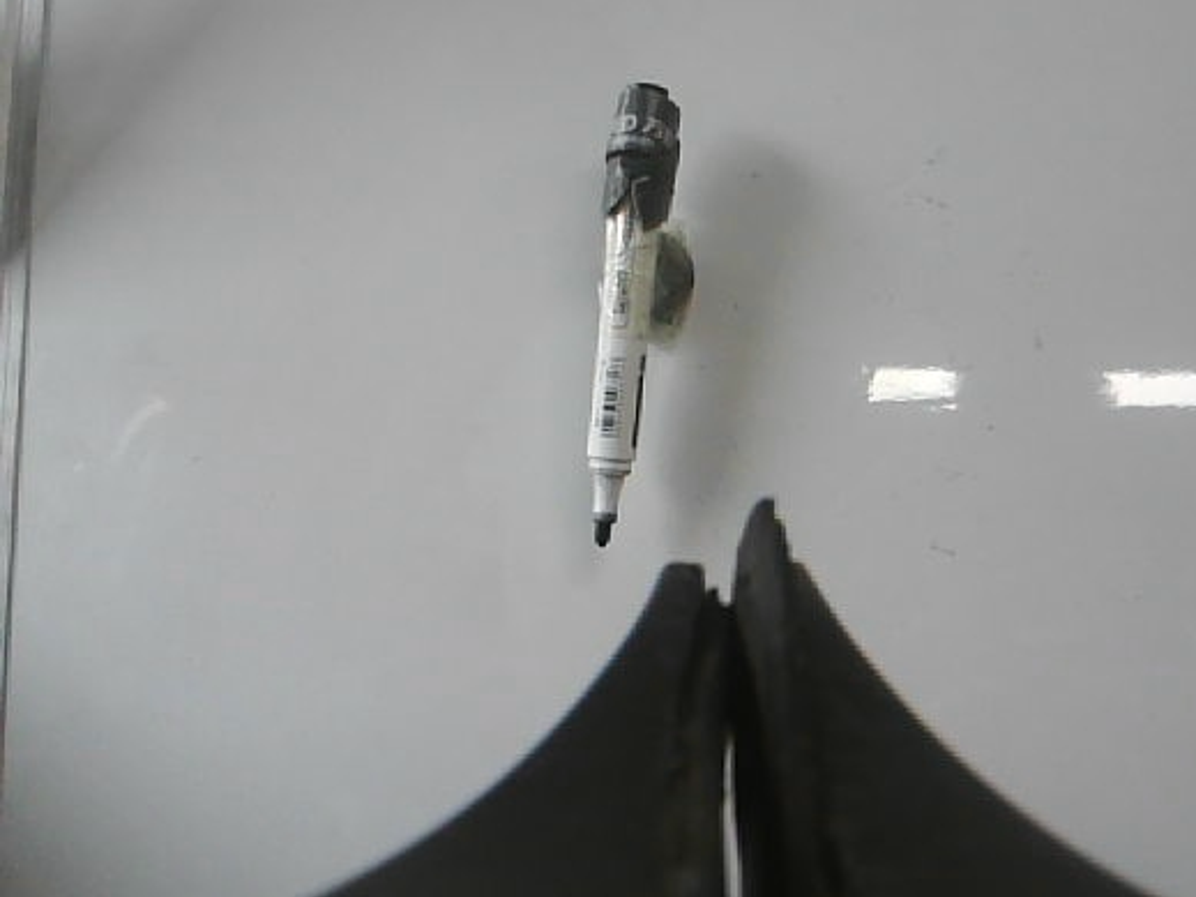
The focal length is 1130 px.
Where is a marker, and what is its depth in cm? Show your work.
Location: (641, 153)
Edge pixels: (621, 488), (647, 83)
Apparent size = sqrt((647 - 621)**2 + (488 - 83)**2) = 406 px
Actual size ~ 11.7 cm
Depth = focal length * actual size / apparent size = 1130 * 11.7 / 406 = 32.6 cm
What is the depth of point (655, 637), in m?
0.105
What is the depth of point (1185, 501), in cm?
34.7
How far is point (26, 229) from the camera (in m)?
0.372
